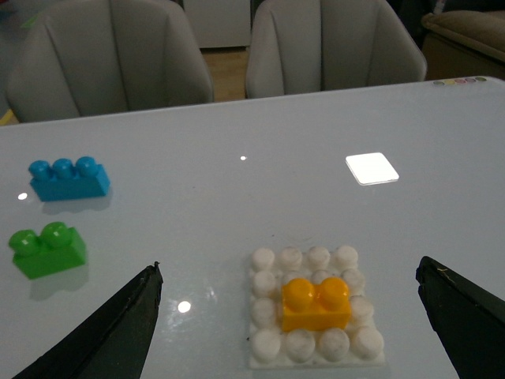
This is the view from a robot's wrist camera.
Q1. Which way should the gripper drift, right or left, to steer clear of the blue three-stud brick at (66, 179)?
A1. right

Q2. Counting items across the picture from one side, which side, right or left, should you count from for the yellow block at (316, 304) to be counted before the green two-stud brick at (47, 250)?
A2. right

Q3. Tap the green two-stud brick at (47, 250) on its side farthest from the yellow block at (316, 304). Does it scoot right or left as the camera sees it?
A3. right

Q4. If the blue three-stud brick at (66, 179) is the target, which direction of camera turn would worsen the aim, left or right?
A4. right

